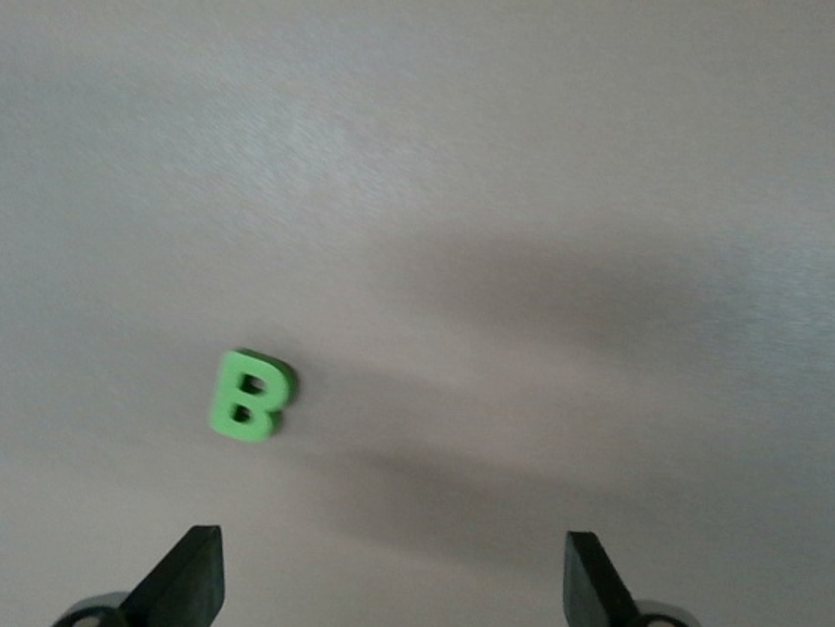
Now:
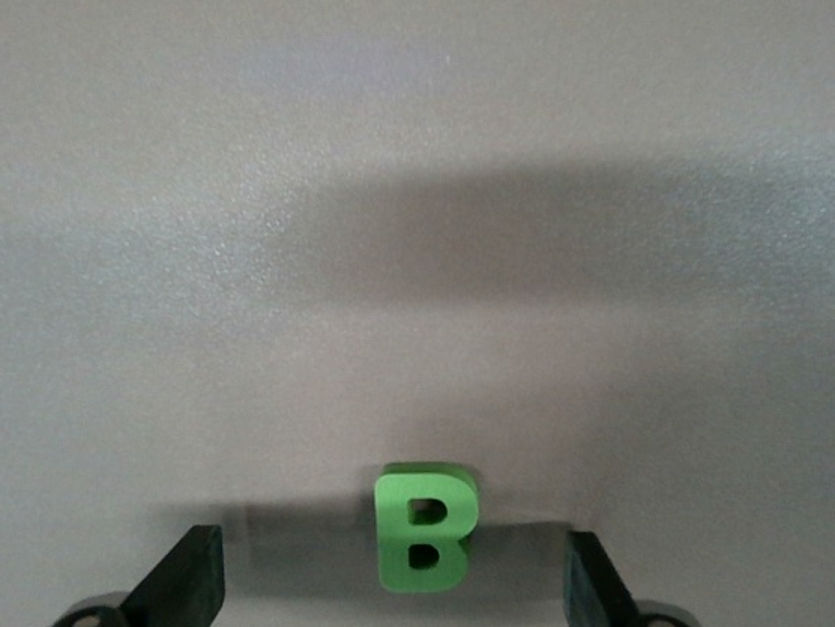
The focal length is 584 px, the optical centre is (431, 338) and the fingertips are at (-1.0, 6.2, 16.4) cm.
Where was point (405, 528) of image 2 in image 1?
[234, 390]
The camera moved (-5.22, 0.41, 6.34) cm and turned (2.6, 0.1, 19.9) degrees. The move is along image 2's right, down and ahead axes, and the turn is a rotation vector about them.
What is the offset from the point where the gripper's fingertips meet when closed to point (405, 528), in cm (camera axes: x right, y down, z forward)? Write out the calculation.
Match in image 1: (234, 390)
Lens distortion: small
Corrected for the turn = (234, 390) rotated by (-2.6, -0.1, -19.9) degrees = (266, 481)
Disparity in x = 266 − 405 = -139 px
Pixels from centre = 266 − 431 = -165 px
Depth = (focal length × move right − pixels from centre × move ahead) / disparity = (584 × (-5.22) − (-165) × 6.34) / (-139) = (-3048.48 − (-1046.1)) / (-139) = -2002.38 / (-139) = 14.4 cm
Right of the camera = (x − centre x) × depth / focal length = (405 − 431) × 14.4 / 584 = -0.6 cm
Down from the camera = (y − centre y) × depth / focal length = (528 − 338) × 14.4 / 584 = 4.7 cm
From the fingertips = (right, down, depth) − fingertips = (-0.6, 4.7, 14.4) − (-1.0, 6.2, 16.4) = (0.4, -1.5, -2.0) cm
Between the fingers? maybe
